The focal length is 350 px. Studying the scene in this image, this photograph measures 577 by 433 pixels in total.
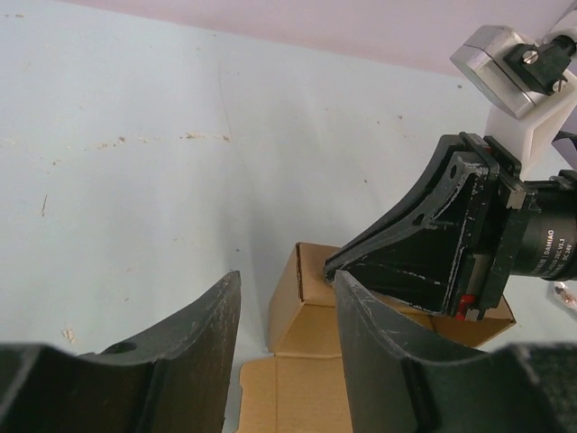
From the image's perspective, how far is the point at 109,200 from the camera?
0.341 m

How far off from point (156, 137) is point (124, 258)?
6.33 inches

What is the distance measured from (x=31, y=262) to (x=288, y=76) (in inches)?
17.11

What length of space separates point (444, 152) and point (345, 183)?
245 millimetres

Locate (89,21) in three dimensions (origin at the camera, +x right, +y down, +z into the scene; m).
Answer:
(-0.290, -0.284, 0.501)

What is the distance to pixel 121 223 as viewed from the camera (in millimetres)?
331

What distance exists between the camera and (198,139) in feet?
1.393

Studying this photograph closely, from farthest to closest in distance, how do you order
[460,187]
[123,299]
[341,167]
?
[341,167]
[123,299]
[460,187]

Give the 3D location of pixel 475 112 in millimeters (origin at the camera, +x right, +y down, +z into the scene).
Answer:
(357, -208, 679)

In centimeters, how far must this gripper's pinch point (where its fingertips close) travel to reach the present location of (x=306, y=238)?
23.5

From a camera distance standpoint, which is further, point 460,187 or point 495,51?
point 460,187

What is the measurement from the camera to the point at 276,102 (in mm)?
512

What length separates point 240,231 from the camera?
1.195 ft

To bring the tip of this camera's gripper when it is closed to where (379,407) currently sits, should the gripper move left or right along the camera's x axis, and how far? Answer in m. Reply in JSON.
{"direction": "right", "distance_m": 0.021}

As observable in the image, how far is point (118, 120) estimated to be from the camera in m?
0.406

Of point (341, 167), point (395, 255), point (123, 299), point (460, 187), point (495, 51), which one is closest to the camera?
point (495, 51)

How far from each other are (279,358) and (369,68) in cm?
56.1

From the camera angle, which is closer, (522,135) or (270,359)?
(522,135)

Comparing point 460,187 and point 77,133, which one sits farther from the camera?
point 77,133

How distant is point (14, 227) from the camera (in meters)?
0.300

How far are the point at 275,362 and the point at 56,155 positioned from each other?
0.976ft

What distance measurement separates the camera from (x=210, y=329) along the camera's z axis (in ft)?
0.301

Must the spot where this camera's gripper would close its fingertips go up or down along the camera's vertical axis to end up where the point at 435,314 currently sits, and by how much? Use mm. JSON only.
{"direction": "down", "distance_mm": 41}

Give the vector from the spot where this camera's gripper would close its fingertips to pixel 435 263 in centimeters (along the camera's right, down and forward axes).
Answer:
(8.7, 0.8, 5.7)

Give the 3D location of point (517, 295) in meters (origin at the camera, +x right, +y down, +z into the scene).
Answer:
(0.275, 0.092, 0.424)

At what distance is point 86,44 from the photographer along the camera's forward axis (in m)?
0.468

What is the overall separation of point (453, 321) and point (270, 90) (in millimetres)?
394
